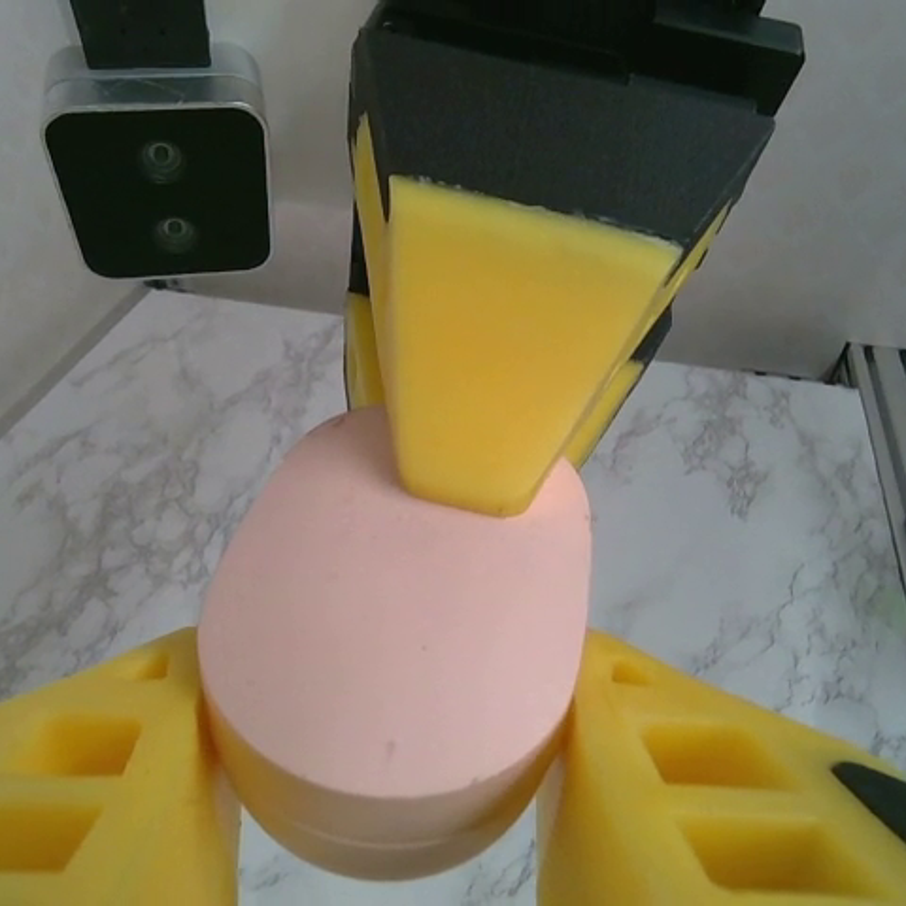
With the gripper opened to 5 cm, will the peach round charging case @ (x=391, y=637) fit between the fingers?
A) Yes
B) No
A) Yes
